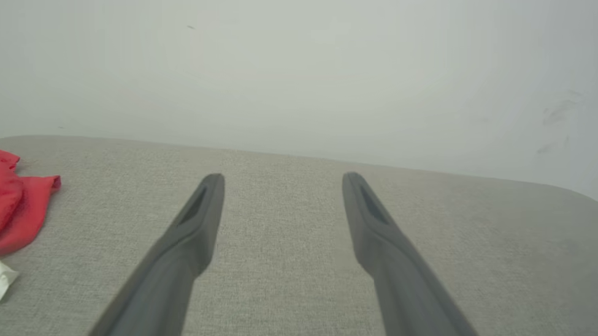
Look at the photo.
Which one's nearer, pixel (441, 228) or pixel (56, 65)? Pixel (441, 228).
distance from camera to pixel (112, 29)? Approximately 20.4 in.
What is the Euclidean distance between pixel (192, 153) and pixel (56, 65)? Approximately 13.9 in.
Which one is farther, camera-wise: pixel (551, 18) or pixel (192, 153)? Pixel (551, 18).
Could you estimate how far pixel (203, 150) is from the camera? Approximately 18.4 in.
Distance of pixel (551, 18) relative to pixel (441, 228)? Approximately 22.1 in.
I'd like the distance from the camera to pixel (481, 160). Approximately 29.1 in.
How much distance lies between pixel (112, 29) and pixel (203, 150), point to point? Approximately 11.6 in.
